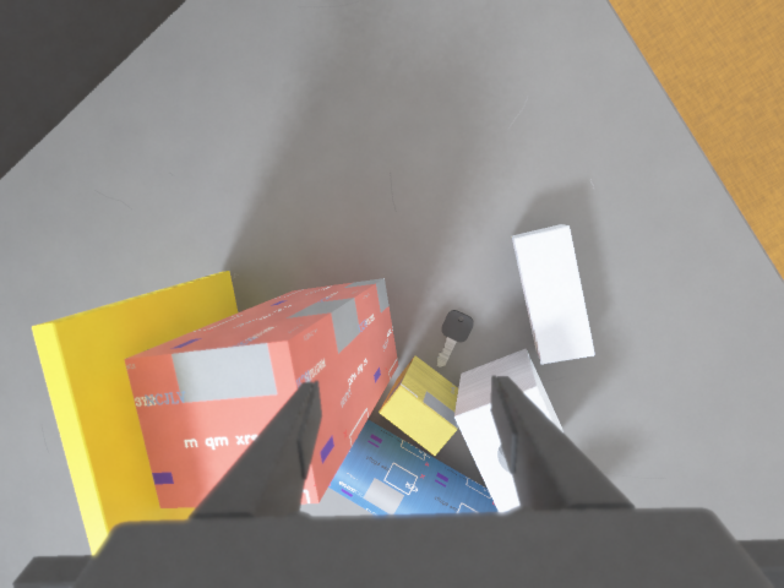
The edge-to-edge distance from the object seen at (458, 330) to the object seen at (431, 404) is 0.4 cm.
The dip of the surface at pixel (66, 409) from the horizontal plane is 16 degrees.
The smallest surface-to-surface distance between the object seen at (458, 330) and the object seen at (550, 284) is 3.7 cm.
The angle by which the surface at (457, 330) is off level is 0 degrees.
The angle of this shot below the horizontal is 75 degrees.
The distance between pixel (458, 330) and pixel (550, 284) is 7.4 cm.
